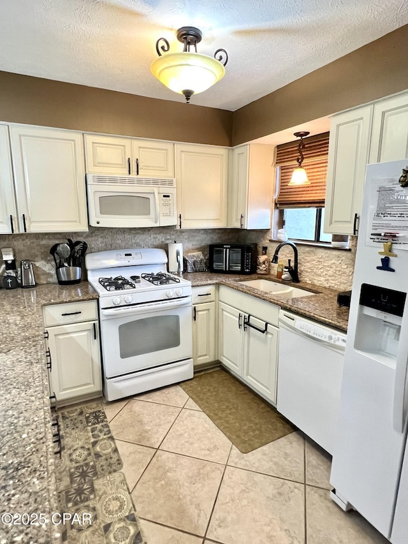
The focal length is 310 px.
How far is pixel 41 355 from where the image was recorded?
1297 mm

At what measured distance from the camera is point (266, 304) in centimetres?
231

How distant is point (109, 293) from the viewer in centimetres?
234

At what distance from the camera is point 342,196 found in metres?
2.02

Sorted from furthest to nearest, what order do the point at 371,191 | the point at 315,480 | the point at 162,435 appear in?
1. the point at 162,435
2. the point at 315,480
3. the point at 371,191

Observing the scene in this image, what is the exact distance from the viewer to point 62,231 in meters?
2.54

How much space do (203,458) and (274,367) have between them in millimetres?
779

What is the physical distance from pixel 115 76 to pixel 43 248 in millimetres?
1503

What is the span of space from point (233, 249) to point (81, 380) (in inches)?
70.3

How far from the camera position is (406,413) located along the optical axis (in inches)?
49.4

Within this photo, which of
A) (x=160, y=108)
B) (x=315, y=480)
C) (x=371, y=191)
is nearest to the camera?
(x=371, y=191)

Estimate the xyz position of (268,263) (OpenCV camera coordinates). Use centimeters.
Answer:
(66, -9, 314)

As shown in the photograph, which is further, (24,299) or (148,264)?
(148,264)

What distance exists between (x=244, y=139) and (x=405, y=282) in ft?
7.12

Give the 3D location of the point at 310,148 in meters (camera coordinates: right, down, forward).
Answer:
(0.91, -1.05, 2.63)

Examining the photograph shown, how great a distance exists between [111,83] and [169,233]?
4.58ft

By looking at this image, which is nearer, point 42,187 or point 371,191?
point 371,191

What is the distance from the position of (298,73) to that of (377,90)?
25.3 inches

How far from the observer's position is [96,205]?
2553mm

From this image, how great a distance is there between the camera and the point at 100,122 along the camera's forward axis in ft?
8.27

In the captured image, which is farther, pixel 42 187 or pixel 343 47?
pixel 42 187

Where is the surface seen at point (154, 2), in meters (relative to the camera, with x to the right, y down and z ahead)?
(-0.23, -1.25, 1.43)

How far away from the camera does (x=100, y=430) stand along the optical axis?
2.20m
